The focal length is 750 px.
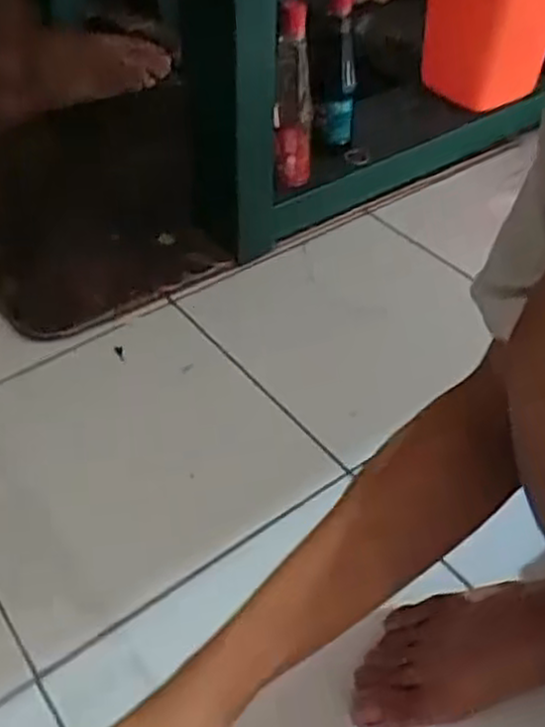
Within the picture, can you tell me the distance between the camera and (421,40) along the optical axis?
1012 mm

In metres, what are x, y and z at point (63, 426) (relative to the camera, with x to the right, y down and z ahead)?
(-0.198, 0.060, 0.713)

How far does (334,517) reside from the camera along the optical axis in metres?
0.420

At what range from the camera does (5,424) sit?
701 millimetres

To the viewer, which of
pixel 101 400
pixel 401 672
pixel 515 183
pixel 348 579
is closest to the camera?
pixel 348 579

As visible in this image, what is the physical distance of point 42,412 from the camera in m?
0.720

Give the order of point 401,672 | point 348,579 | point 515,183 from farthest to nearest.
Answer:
point 515,183 > point 401,672 > point 348,579

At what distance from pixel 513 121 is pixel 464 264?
20.9cm

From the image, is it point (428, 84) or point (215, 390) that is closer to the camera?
point (215, 390)

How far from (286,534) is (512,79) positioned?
0.700 m

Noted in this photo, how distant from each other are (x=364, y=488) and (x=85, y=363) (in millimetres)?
422

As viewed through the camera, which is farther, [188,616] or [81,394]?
[81,394]

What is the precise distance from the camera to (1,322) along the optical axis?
80.7 centimetres

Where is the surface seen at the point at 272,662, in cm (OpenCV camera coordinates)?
(0.0, 15.4, 39.3)

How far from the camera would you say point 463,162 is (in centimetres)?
99.7

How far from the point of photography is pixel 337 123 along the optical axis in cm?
88.4

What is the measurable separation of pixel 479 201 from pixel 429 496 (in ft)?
2.230

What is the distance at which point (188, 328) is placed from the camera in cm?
81.0

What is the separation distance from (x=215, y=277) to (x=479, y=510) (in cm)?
48.7

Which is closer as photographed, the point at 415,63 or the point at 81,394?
the point at 81,394

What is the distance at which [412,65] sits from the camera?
1015 mm

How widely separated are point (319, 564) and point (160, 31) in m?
1.010

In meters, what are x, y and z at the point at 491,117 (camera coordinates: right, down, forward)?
(0.290, -0.325, 0.982)
